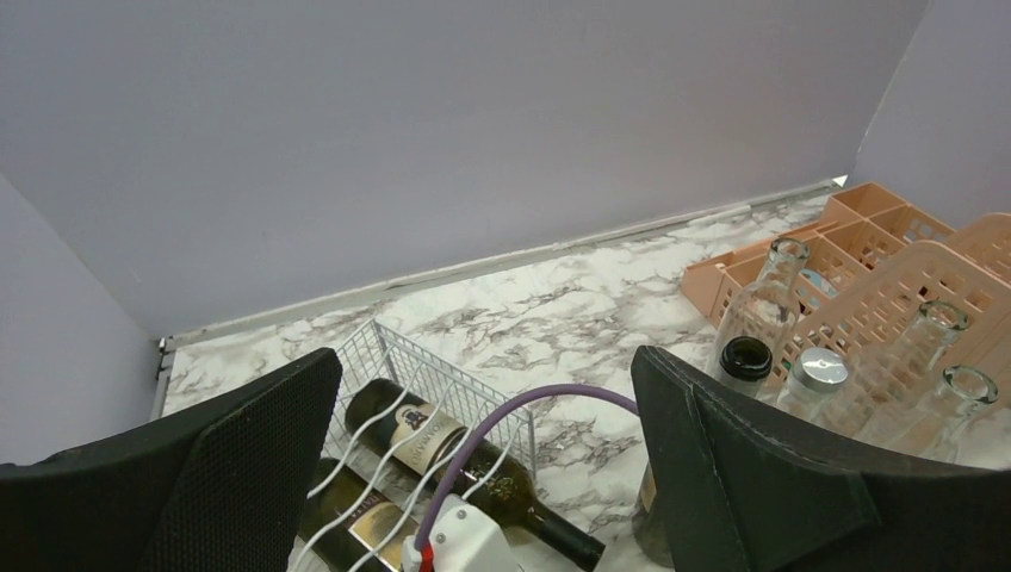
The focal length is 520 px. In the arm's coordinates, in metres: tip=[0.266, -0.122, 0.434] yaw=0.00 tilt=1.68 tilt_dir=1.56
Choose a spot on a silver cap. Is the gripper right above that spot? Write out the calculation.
Silver cap: at (819, 372)
Spot straight below the gripper: below the picture
Gap right in the picture ≈ 0.222 m
Gap up in the picture ≈ 0.127 m
Picture right, in the arm's axes = (cos(yaw), sin(yaw)) = (cos(0.00), sin(0.00)) = (1.000, 0.000)
Picture up, in the arm's axes = (-sin(yaw), cos(yaw)) = (0.000, 1.000)
Move = gap right × picture right + gap up × picture up = 0.222 × (1.000, 0.000) + 0.127 × (0.000, 1.000) = (0.222, 0.127) m
New position = tip + move = (0.266, -0.122) + (0.222, 0.127) = (0.488, 0.005) m
Distance to move = √(0.222² + 0.127²) = 0.256 m
Lined up (within 0.02 m)? 0.256 ≥ 0.02, so no
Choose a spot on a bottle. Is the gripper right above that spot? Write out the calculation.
Bottle: at (507, 501)
Spot straight below the gripper: below the picture
Gap right in the picture ≈ -0.007 m
Gap up in the picture ≈ 0.118 m
Picture right, in the arm's axes = (cos(yaw), sin(yaw)) = (cos(0.00), sin(0.00)) = (1.000, 0.000)
Picture up, in the arm's axes = (-sin(yaw), cos(yaw)) = (0.000, 1.000)
Move = gap right × picture right + gap up × picture up = -0.007 × (1.000, 0.000) + 0.118 × (0.000, 1.000) = (-0.007, 0.118) m
New position = tip + move = (0.266, -0.122) + (-0.007, 0.118) = (0.259, -0.004) m
Distance to move = √((-0.007)² + 0.118²) = 0.118 m
Lined up (within 0.02 m)? 0.118 ≥ 0.02, so no
